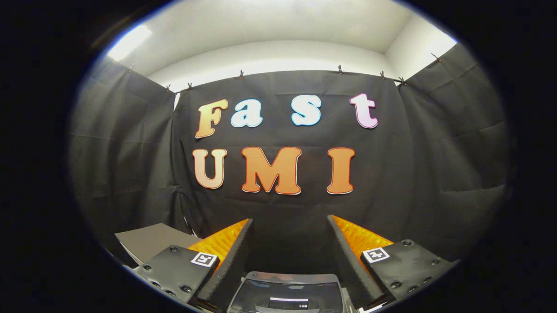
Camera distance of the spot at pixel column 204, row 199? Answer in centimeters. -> 101.9 cm
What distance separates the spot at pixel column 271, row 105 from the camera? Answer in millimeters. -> 983 mm
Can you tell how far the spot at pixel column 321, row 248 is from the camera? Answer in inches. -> 31.5 in
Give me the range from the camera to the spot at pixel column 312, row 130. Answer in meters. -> 0.901 m
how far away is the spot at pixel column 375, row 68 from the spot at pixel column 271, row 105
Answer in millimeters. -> 1192 mm
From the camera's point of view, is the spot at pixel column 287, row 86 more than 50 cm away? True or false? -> true
